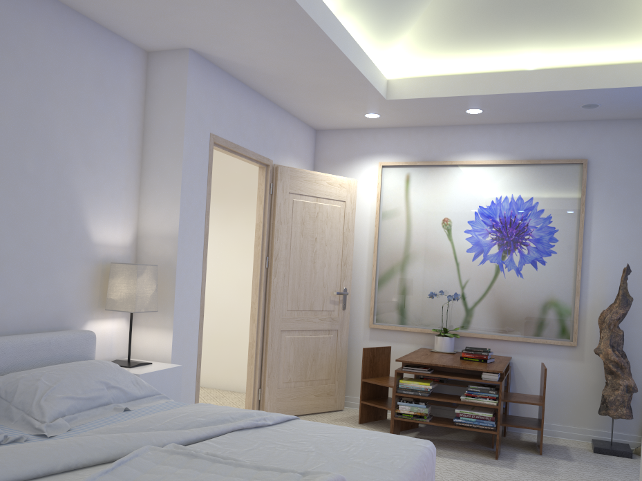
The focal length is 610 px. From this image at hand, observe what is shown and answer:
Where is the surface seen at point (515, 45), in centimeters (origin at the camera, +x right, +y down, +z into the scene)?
(133, -132, 427)

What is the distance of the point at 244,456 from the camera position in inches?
83.5

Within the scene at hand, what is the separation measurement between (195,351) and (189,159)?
3.98 ft

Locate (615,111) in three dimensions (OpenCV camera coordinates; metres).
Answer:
(2.16, -0.94, 4.60)

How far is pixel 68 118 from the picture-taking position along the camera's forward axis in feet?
10.6

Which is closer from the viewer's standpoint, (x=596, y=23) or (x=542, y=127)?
(x=596, y=23)

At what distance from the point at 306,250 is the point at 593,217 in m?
2.26

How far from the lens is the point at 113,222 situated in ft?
11.8

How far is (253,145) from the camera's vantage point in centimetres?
456

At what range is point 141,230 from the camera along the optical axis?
149 inches

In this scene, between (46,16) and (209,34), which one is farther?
(209,34)

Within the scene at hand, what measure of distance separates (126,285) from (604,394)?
11.3 feet

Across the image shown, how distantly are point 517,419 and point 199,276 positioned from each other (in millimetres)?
2575

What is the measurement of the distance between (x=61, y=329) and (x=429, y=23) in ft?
10.1

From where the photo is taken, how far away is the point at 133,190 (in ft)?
12.3

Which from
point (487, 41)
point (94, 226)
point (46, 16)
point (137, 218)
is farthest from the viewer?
point (487, 41)

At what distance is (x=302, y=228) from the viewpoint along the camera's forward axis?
4.99m

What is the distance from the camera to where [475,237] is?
201 inches

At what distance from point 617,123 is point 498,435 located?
2568 millimetres

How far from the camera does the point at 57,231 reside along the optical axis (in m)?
3.19

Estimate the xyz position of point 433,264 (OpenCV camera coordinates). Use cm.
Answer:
(96, 20, 522)

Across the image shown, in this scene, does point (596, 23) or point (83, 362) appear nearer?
point (83, 362)

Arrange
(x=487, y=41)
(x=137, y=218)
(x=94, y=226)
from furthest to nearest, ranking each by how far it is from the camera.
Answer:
(x=487, y=41), (x=137, y=218), (x=94, y=226)
